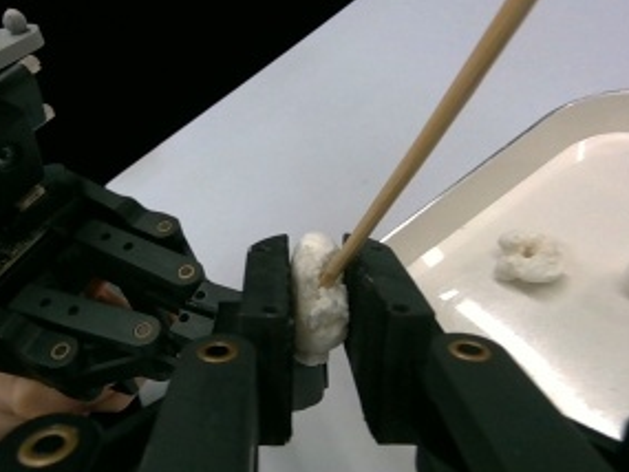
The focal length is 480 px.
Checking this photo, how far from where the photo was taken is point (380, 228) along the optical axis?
0.259 m

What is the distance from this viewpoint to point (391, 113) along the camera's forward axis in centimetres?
32.7

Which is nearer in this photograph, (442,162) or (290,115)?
(442,162)

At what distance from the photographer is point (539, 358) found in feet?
0.565

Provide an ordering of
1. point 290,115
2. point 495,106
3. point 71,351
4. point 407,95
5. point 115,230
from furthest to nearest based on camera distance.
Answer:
point 290,115 → point 407,95 → point 495,106 → point 115,230 → point 71,351

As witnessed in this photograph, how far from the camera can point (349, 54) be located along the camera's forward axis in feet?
1.394

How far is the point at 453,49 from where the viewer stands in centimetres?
34.4

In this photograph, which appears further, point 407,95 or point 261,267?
point 407,95

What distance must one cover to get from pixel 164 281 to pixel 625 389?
14.4 cm

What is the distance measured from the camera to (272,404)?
7.4cm

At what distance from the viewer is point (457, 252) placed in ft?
0.725

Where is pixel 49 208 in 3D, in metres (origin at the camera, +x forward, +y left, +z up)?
(0.149, 0.086, 0.009)

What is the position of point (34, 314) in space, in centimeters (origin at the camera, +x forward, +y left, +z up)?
(12.7, 7.8, -2.2)

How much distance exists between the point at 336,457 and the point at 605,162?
168 millimetres

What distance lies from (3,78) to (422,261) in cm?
17.8

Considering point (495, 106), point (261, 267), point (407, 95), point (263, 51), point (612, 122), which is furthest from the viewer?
point (263, 51)

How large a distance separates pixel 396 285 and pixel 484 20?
327 millimetres

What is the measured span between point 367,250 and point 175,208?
0.319 meters

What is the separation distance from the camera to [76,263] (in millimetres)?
151

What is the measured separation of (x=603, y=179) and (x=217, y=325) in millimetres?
175

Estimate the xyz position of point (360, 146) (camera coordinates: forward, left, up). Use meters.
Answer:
(0.320, -0.030, 0.059)

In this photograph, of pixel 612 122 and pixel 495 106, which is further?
pixel 495 106

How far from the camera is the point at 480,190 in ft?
0.747
